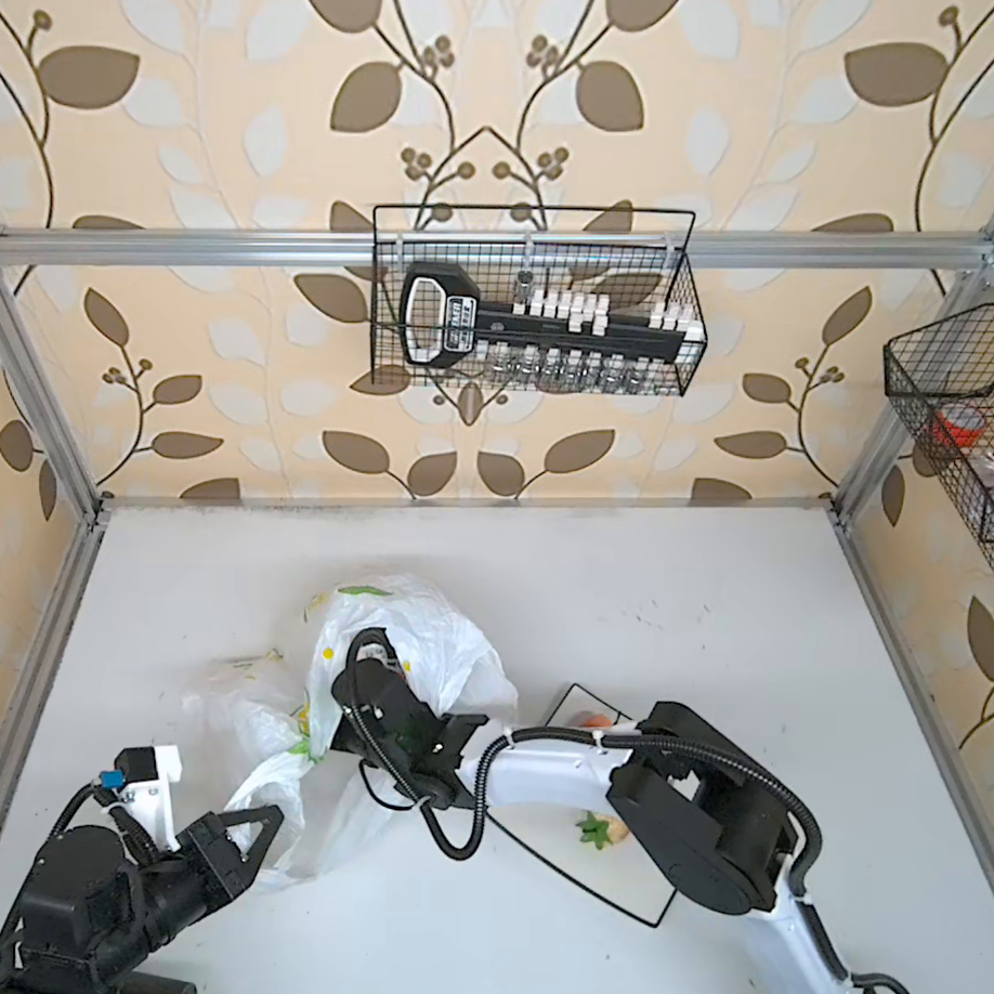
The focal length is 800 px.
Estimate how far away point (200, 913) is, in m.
0.614
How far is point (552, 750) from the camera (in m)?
0.626
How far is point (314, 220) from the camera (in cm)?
93.0
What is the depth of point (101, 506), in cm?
126.5
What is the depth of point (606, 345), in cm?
85.9
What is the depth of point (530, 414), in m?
1.141
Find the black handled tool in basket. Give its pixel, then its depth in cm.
(444, 319), 85.9 cm
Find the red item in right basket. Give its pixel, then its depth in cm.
(956, 434), 90.6 cm
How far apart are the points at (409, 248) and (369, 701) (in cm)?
53.6
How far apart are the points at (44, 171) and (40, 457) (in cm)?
40.8
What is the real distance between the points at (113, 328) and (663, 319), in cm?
68.7
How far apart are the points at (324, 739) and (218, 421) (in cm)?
57.8
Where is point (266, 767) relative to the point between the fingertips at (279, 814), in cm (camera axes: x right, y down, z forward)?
-0.9, -4.5, -1.3
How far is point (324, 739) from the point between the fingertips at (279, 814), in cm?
8.7
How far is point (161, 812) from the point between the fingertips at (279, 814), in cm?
11.0
